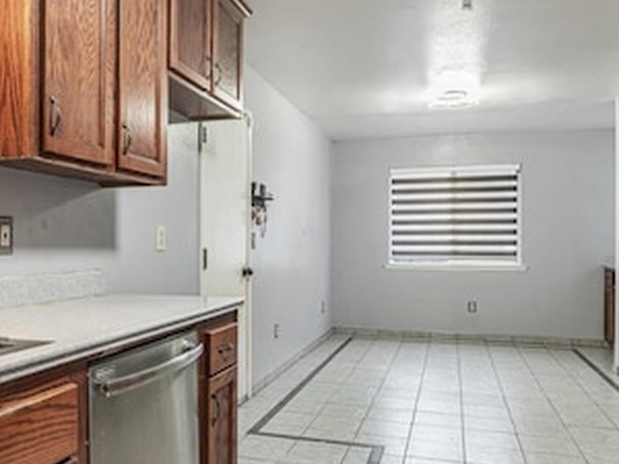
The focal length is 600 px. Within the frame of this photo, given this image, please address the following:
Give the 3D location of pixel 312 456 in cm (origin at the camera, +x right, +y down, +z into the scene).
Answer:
(0, 115, 309)

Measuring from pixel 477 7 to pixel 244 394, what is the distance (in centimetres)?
272

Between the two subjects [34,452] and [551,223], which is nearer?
[34,452]

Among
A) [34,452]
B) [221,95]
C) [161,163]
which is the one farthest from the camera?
[221,95]

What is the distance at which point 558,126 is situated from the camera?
21.0ft

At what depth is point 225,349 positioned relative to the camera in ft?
6.93

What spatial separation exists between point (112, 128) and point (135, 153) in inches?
6.5

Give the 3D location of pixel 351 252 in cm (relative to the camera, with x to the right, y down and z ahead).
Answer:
(45, 24, 703)

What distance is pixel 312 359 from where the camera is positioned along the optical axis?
18.0ft

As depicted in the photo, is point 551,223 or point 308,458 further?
point 551,223

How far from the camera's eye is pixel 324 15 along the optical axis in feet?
10.4

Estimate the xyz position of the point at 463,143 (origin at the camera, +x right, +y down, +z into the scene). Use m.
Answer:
(1.64, -0.97, 6.78)

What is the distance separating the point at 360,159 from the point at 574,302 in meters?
2.70

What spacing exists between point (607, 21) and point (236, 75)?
2.03m

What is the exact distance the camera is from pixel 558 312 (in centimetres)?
656

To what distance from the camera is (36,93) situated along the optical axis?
1504 millimetres

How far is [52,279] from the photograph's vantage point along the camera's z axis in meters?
2.05

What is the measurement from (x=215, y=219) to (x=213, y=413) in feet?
5.85

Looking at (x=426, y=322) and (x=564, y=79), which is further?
(x=426, y=322)

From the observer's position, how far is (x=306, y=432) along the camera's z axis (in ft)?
11.4

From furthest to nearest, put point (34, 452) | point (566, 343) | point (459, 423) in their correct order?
point (566, 343)
point (459, 423)
point (34, 452)

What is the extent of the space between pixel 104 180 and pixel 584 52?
3.15 meters

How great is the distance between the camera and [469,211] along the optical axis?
683cm
